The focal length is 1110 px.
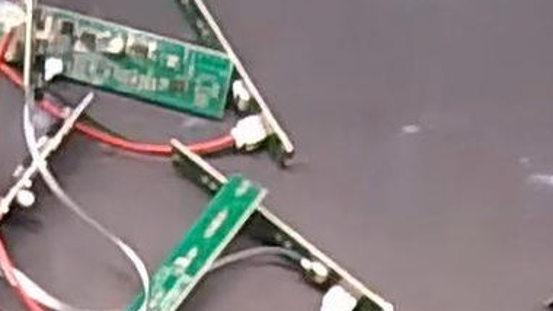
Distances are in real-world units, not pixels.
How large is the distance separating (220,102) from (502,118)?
0.307ft

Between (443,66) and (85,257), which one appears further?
(443,66)

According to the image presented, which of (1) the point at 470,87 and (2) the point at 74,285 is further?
(1) the point at 470,87

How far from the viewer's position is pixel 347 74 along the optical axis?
1.212ft

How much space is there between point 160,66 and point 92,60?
0.023 m

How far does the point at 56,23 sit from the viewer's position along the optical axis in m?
0.351

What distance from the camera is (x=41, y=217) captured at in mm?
345

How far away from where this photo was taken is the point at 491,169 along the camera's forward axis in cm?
36.3

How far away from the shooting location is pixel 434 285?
0.343 meters

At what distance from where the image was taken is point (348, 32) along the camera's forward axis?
376 mm

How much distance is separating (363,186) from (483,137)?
45 mm

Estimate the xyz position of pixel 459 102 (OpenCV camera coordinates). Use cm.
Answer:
(6.0, -1.8, 37.1)

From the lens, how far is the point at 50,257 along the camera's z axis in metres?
0.338

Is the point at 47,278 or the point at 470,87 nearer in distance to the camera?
the point at 47,278

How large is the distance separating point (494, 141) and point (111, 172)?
0.125m

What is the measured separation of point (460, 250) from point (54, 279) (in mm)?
126

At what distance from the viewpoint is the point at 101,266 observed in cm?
34.0

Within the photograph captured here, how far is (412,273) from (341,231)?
1.01 inches

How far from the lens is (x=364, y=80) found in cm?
37.0

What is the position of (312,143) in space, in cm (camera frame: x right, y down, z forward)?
(1.1, -0.4, 35.7)

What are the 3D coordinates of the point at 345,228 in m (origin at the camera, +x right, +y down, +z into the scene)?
(0.022, 0.023, 0.348)
